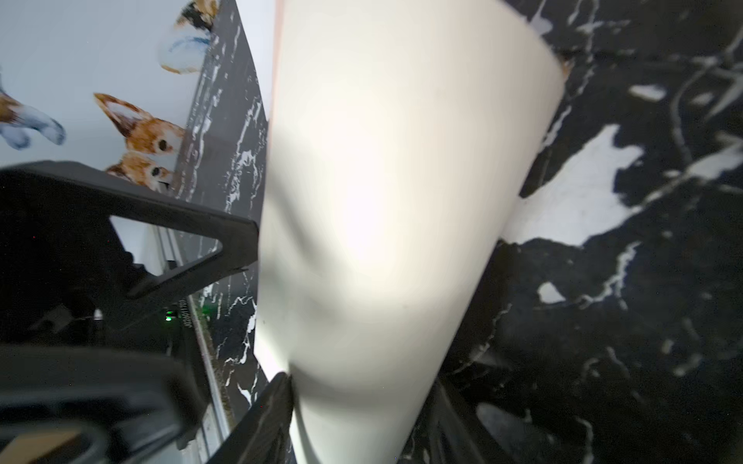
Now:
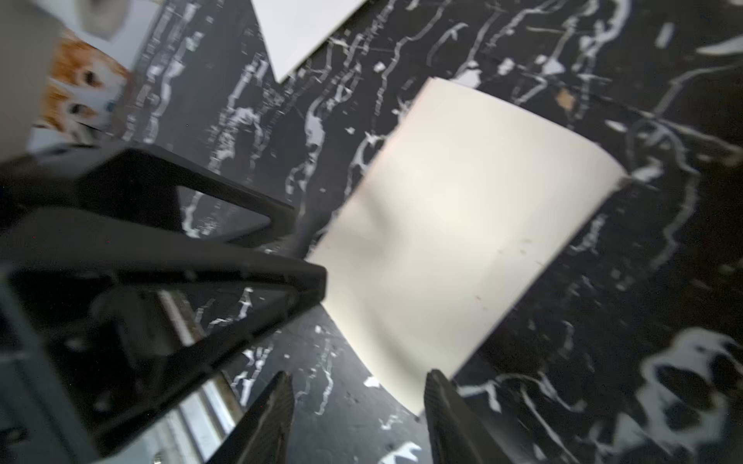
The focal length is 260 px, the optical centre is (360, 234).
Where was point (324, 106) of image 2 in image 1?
hidden
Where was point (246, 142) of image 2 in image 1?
[247, 183]
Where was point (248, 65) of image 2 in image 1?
[249, 110]
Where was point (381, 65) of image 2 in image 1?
hidden
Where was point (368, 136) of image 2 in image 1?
hidden
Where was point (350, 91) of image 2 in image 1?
hidden
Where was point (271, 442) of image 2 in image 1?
on the gripper
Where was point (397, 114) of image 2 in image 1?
hidden
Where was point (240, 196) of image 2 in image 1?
moved
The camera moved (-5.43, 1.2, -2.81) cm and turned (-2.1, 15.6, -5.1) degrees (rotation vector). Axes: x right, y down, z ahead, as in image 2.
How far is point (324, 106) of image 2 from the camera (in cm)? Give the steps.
Match in image 1: hidden, so can't triangulate
Estimated depth: about 18.5 cm
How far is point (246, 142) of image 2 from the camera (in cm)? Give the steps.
Match in image 1: (247, 183)
Lens distortion: small
With the camera's turn undone = (247, 183) rotated by (2.1, -15.6, 5.1) degrees = (154, 148)
Disparity in x = 154 - 246 = -92 px
Pixels from centre = 154 - 360 = -206 px
Depth = (focal length * move right - pixels from centre * move ahead) / disparity = (260 * (-5.43) - (-206) * (-2.81)) / (-92) = (-1411.8 - 578.86) / (-92) = -1990.66 / (-92) = 21.6 cm
